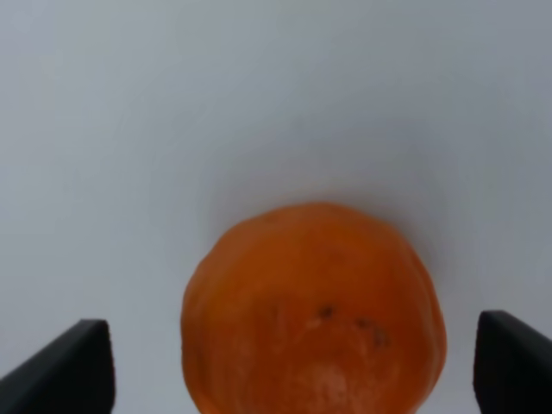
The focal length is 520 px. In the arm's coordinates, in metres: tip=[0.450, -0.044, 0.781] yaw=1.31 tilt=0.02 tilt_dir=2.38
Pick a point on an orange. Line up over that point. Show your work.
Orange: at (311, 312)
Where the gripper would land: (294, 342)
Gap right in the picture ≈ 0.005 m
Gap up in the picture ≈ 0.005 m
Picture right, in the arm's axes = (cos(yaw), sin(yaw)) = (cos(1.31), sin(1.31)) = (0.258, 0.966)
Picture up, in the arm's axes = (-sin(yaw), cos(yaw)) = (-0.966, 0.258)
Move = gap right × picture right + gap up × picture up = 0.005 × (0.258, 0.966) + 0.005 × (-0.966, 0.258) = (-0.004, 0.006) m
Target = tip + move = (0.450, -0.044) + (-0.004, 0.006) = (0.446, -0.038) m
Length of the move = √((-0.004)² + 0.006²) = 0.007 m
Lined up already (within 0.02 m)? 0.007 < 0.02, so yes
